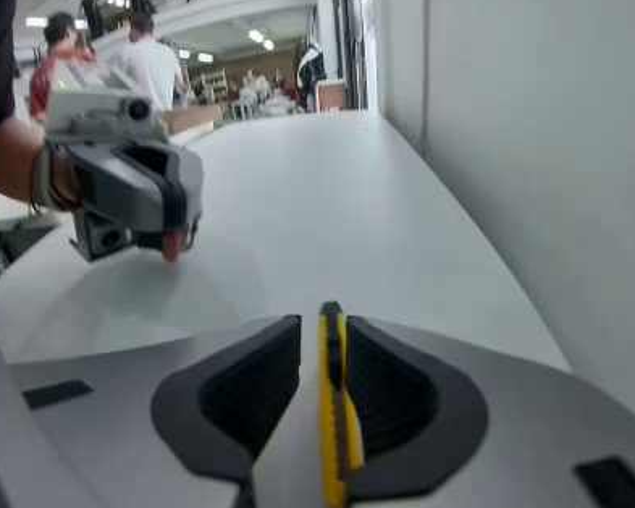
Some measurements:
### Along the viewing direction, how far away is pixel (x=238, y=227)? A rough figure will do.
I'd estimate 29 centimeters.

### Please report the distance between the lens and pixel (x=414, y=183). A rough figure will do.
Estimated at 33 centimeters.

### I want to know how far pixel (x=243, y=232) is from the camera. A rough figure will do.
It's 28 centimeters away.

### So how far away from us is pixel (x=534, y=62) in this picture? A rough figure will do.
I'd estimate 18 centimeters.

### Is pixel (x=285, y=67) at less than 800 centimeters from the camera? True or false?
true

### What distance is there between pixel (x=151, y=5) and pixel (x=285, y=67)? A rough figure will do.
That's roughly 379 centimeters.

